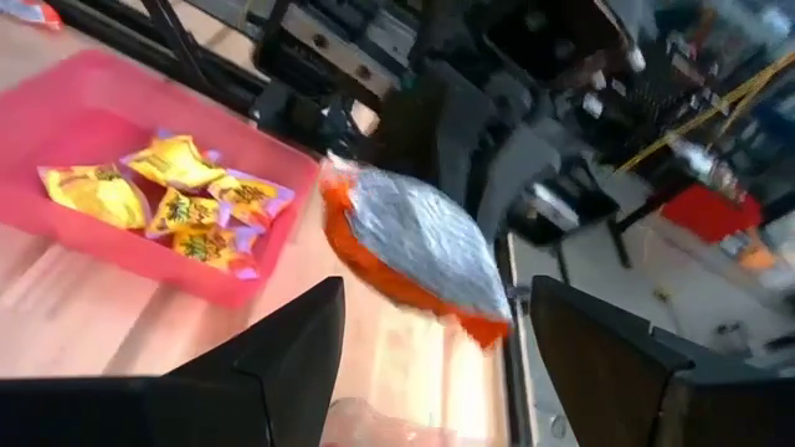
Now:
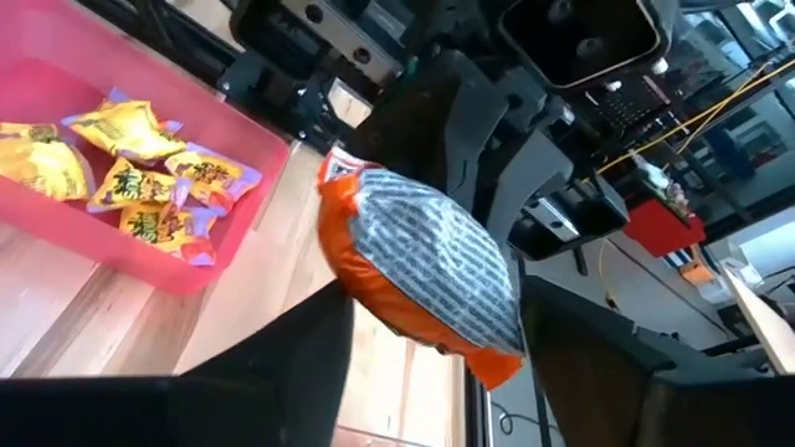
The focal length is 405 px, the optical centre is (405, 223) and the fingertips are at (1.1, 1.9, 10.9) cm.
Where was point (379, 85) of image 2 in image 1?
[379, 96]
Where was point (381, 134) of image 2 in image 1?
[385, 141]
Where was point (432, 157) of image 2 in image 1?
[429, 157]
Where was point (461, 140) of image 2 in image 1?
[452, 141]
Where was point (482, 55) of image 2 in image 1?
[471, 64]
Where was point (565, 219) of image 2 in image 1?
[567, 210]
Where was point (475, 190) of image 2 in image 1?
[466, 184]
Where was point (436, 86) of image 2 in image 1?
[427, 94]
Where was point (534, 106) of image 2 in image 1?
[522, 105]
